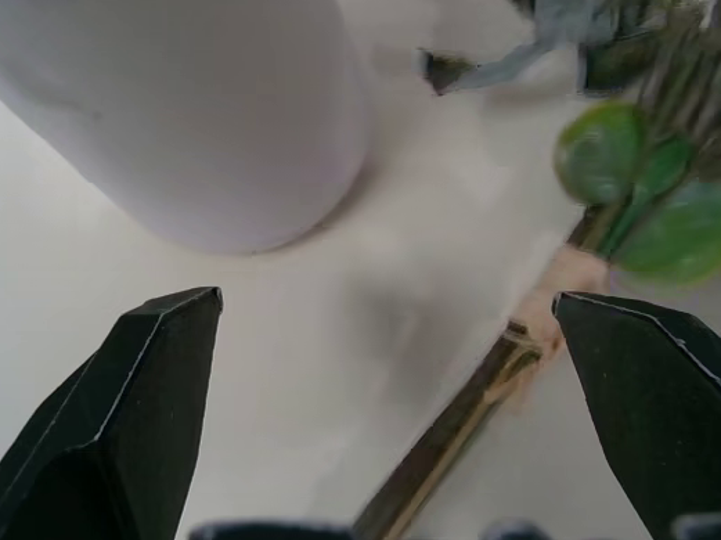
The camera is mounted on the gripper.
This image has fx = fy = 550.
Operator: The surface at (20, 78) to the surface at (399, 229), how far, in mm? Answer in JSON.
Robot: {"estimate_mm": 109}
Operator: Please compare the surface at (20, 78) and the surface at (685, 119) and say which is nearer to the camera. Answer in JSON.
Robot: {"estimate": "surface at (20, 78)"}
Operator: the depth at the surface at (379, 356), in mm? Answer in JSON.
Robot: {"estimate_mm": 160}
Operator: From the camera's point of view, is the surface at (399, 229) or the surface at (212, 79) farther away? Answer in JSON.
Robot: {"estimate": "surface at (399, 229)"}
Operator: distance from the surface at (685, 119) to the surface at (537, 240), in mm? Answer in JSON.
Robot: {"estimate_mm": 54}
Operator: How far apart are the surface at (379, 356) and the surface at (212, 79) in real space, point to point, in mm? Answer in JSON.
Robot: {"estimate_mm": 90}
